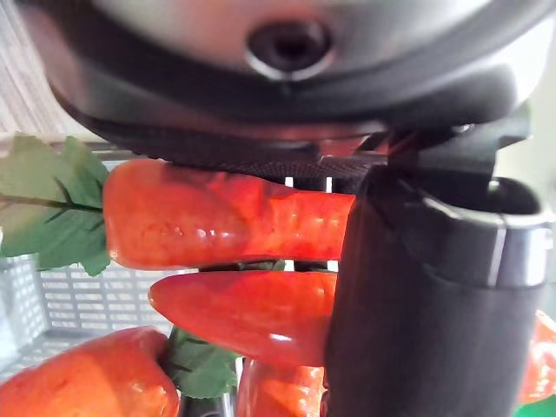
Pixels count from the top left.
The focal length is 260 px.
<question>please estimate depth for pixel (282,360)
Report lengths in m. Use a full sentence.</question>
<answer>The distance from the camera to pixel (282,360) comes out to 0.080 metres.</answer>
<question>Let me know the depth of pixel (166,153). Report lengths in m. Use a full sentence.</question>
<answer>The z-distance from the camera to pixel (166,153) is 0.064 metres.</answer>
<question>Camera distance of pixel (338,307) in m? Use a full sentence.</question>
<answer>Judging by eye, pixel (338,307) is 0.064 metres from the camera.</answer>
